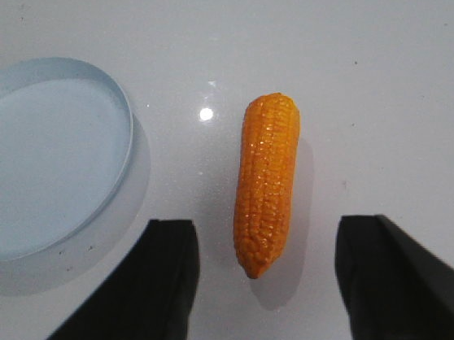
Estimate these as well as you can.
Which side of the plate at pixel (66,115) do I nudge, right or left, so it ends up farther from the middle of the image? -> right
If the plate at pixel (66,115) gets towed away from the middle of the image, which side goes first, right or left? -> left
